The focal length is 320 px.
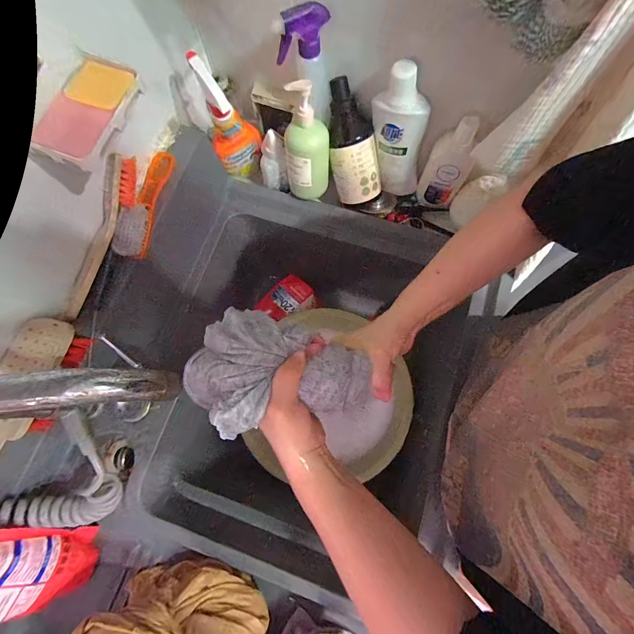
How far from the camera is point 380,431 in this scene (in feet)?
2.185

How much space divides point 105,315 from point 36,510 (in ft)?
0.864

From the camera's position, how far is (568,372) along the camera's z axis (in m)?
0.245

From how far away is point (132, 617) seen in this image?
0.340 m

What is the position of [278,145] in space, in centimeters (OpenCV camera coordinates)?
(-7.1, -31.6, 58.1)

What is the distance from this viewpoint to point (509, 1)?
1.065 feet

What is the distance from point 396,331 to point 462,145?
36.2cm

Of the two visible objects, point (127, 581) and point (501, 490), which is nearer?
point (501, 490)

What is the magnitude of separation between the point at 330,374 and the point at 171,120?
531 mm

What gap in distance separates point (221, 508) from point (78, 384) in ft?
1.349

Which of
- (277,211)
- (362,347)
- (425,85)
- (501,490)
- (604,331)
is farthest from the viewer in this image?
(277,211)

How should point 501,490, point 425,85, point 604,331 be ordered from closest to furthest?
point 604,331 → point 501,490 → point 425,85

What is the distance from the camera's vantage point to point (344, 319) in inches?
27.13

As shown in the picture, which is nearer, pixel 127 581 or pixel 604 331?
pixel 604 331

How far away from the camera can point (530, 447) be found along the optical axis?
260mm

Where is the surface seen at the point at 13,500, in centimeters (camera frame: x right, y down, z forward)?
(-38.5, 23.3, 40.0)

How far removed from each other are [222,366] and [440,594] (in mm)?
270

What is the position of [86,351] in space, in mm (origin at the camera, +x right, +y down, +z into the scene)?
(-320, 48, 437)

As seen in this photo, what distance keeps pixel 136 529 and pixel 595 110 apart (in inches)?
31.89

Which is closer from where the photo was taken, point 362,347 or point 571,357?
point 571,357

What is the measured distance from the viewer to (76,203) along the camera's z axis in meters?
0.431

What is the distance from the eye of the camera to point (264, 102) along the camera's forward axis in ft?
1.967

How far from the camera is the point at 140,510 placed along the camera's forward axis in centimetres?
44.2
